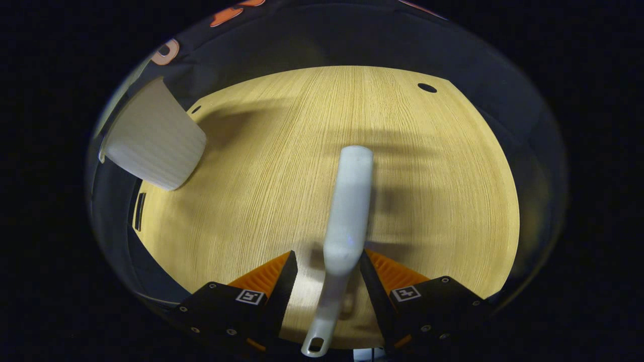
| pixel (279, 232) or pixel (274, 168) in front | pixel (279, 232) |
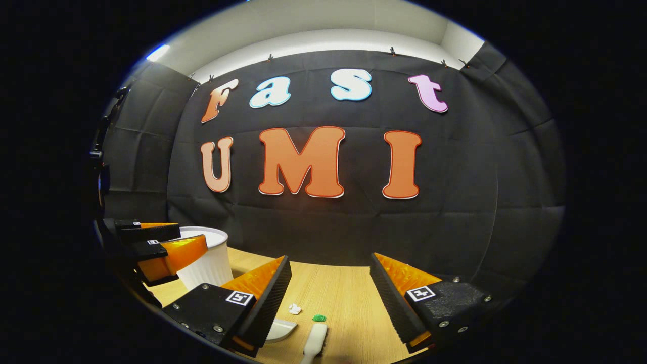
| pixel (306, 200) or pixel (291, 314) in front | pixel (291, 314) |
